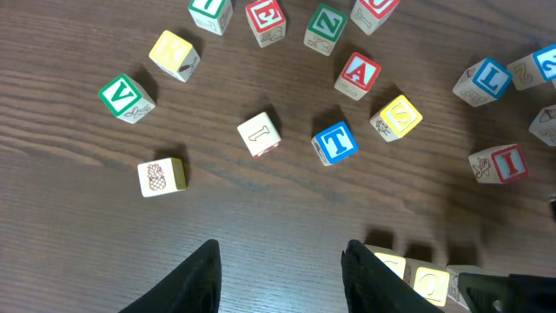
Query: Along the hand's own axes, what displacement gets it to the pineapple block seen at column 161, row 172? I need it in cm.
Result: The gripper should go 10.4 centimeters left, 4.9 centimeters down and 14.5 centimeters forward.
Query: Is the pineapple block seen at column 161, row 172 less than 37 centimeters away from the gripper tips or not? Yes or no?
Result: yes
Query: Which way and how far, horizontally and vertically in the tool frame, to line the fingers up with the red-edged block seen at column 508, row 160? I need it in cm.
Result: To center the red-edged block seen at column 508, row 160 on the tool axis, the gripper moves 21.0 centimeters right and 4.3 centimeters down.
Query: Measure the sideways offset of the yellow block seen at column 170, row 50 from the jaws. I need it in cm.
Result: 9.9 centimeters left, approximately.
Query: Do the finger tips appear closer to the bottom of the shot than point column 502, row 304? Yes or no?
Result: No.
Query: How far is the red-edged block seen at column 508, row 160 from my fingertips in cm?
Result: 26.7 centimeters.
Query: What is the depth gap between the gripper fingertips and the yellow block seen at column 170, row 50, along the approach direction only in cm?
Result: I'd say 20.2 centimeters.
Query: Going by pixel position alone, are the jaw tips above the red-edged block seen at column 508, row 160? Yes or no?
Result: No.
